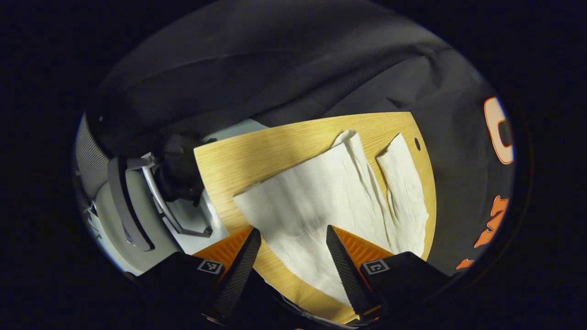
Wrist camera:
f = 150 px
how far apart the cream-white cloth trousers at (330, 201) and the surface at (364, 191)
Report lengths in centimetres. Approx. 7.4 centimetres
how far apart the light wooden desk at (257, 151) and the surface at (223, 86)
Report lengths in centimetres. Approx. 47.9 centimetres
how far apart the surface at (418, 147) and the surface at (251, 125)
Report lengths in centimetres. Approx. 96.9 centimetres
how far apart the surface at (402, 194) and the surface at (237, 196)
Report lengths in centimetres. Approx. 36.8 centimetres
